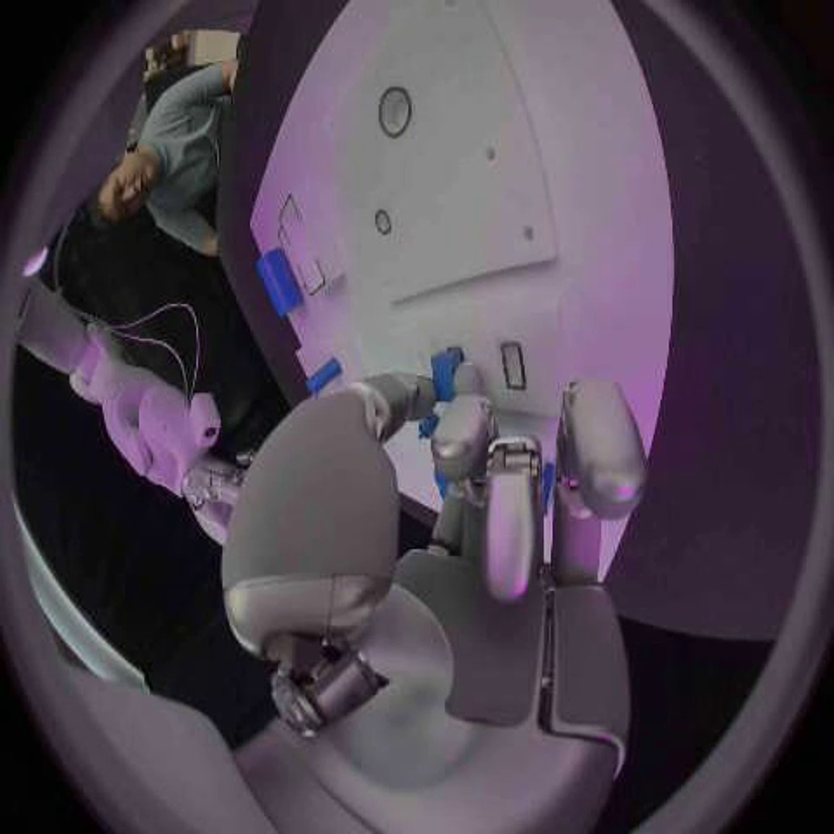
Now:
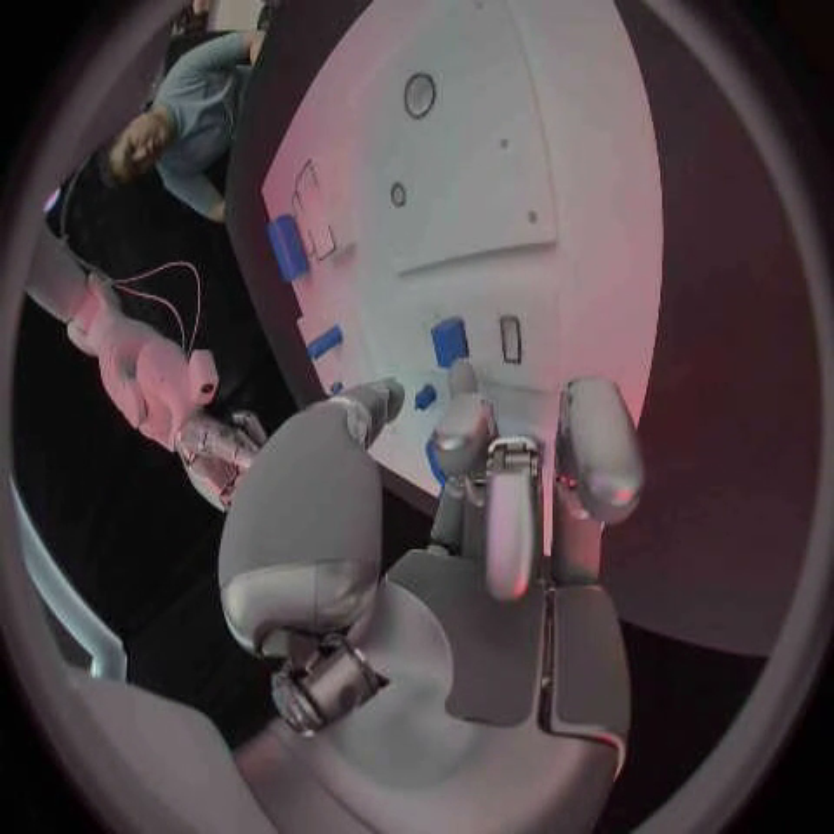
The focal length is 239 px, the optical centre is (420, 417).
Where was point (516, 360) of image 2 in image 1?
[520, 387]
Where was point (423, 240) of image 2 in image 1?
[413, 268]
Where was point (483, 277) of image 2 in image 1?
[480, 301]
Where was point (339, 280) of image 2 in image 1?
[333, 312]
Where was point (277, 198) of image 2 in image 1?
[265, 233]
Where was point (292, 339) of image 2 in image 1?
[293, 370]
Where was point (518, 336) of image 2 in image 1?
[521, 361]
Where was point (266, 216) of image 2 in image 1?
[257, 250]
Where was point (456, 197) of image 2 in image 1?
[444, 218]
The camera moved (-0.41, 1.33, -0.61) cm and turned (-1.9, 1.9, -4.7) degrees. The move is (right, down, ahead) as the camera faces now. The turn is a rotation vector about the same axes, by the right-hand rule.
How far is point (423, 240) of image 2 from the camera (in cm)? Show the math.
Same point in image 1: (413, 268)
Lens distortion: too large to triangulate
Depth ≈ 13.1 cm
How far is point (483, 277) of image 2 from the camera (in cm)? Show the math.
Same point in image 1: (480, 301)
Lens distortion: too large to triangulate
Depth ≈ 12.4 cm
